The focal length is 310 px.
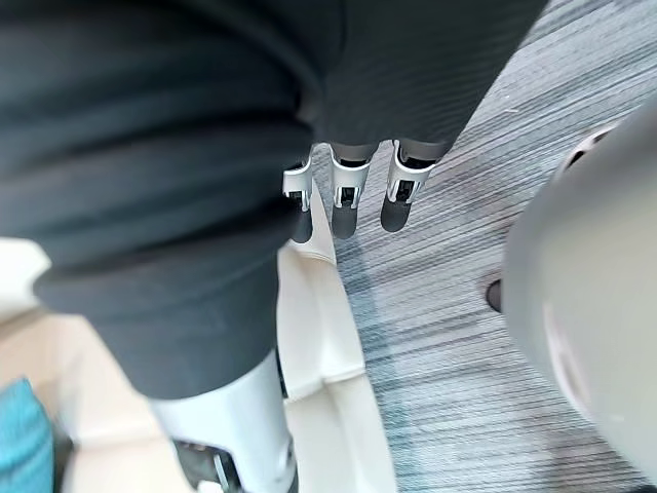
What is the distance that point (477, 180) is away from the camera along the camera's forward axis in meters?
0.557

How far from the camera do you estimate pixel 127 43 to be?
38 millimetres

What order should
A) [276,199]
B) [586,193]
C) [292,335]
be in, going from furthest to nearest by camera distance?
[292,335]
[586,193]
[276,199]

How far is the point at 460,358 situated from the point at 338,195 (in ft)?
1.612

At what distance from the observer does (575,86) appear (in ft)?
1.653

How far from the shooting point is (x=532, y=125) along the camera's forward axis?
526 mm

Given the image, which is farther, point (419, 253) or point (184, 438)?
point (419, 253)

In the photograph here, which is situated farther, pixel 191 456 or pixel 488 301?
pixel 488 301

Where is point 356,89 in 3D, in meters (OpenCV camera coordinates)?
(0.008, -0.038, 0.070)

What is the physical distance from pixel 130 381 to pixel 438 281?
0.567m

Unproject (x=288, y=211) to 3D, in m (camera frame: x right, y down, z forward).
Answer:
(-0.007, -0.010, 0.066)

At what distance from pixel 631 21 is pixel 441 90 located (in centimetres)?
70.5

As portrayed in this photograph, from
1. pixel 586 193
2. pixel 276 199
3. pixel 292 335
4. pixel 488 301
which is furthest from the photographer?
pixel 488 301

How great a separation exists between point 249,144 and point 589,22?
0.742 m

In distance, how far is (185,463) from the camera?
0.073m

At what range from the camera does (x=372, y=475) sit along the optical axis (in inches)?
15.84

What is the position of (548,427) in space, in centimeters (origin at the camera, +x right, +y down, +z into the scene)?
(35.5, 26.5, 48.3)

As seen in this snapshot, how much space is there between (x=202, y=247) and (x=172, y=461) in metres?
0.326

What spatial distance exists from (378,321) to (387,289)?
0.221ft

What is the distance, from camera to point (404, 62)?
0.064m

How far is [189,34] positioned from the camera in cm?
4.1

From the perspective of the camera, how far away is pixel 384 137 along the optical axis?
0.089 meters

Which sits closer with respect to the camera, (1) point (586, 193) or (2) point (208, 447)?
(2) point (208, 447)
